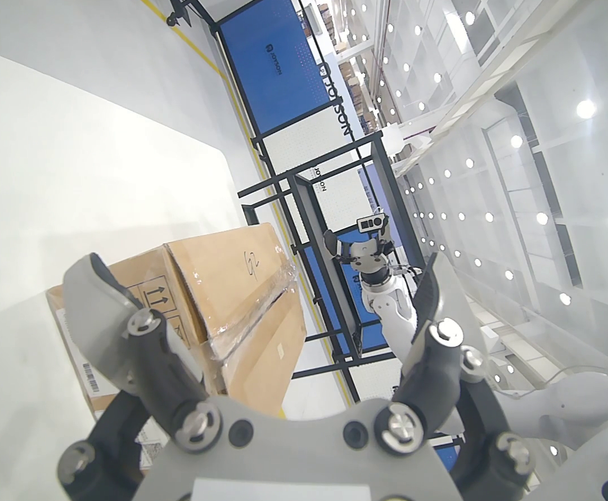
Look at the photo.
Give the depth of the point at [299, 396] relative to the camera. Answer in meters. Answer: 2.16 m
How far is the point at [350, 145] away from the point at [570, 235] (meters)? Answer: 4.70 m
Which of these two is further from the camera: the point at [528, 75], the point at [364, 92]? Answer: the point at [364, 92]
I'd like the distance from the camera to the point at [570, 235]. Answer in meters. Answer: 3.77 m
